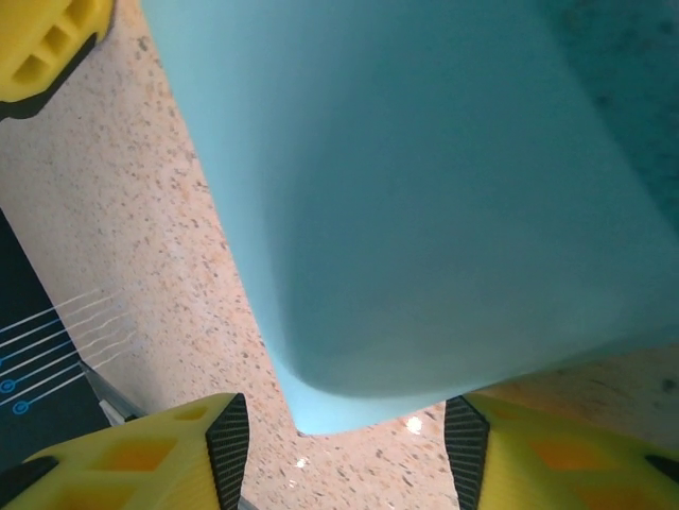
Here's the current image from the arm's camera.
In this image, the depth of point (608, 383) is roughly 72 mm.
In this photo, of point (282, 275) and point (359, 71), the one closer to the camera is point (359, 71).
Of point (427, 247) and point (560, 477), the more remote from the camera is point (427, 247).
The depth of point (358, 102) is 86 mm.
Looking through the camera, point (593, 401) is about 75 mm away.
